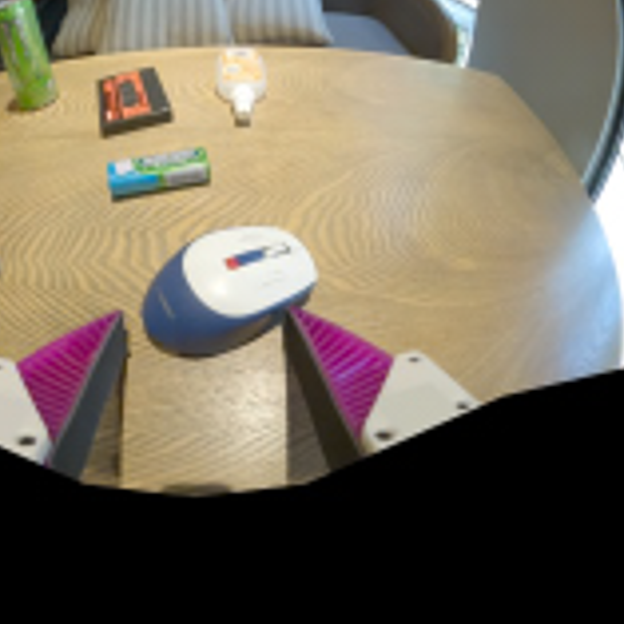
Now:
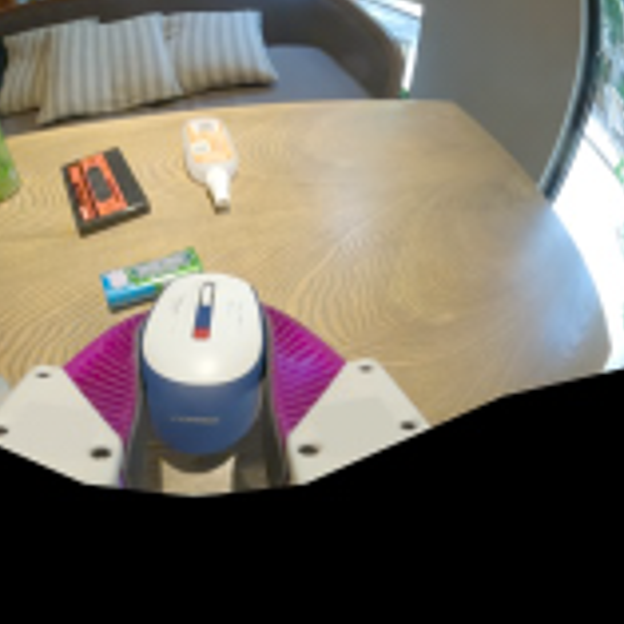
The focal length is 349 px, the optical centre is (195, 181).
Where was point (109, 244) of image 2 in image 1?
[127, 144]
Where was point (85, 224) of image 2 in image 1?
[108, 124]
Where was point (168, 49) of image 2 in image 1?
[226, 5]
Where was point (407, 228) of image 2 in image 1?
[433, 168]
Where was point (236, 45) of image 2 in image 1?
[293, 7]
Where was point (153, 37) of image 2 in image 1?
out of view
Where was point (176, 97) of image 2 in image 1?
hidden
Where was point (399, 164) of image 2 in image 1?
[433, 113]
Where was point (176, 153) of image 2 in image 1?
[210, 76]
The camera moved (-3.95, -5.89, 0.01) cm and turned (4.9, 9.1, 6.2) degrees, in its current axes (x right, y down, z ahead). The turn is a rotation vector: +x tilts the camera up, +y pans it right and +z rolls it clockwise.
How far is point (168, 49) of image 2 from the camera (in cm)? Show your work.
Same point in image 1: (226, 5)
Lens distortion: too large to triangulate
Depth ~ 111.6 cm
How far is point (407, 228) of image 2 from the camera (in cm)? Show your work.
Same point in image 1: (433, 168)
Lens distortion: too large to triangulate
Depth ~ 31.4 cm
